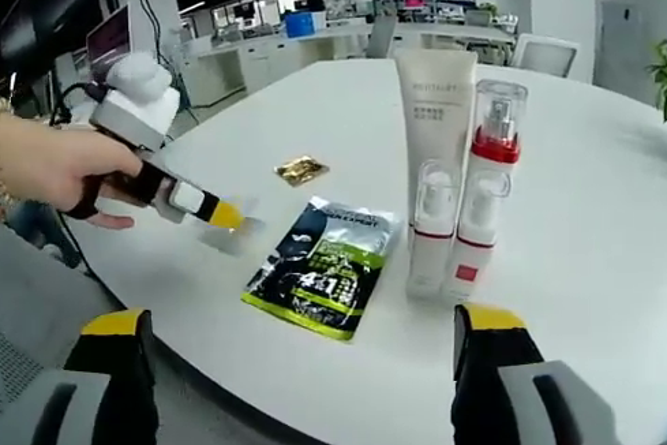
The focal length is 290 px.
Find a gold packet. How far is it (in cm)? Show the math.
Location: (300, 169)
Edge pixels: (282, 178), (319, 162)
Size in the image = √((319 − 282)² + (178 − 162)²) = 40 px
Real size ≈ 6.1 cm
Distance from the camera = focal length × real size ÷ size in the image = 290 × 6.1 ÷ 40 = 44.2 cm
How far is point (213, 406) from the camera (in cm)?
17.5
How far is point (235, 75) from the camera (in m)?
3.64
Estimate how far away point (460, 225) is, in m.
0.16
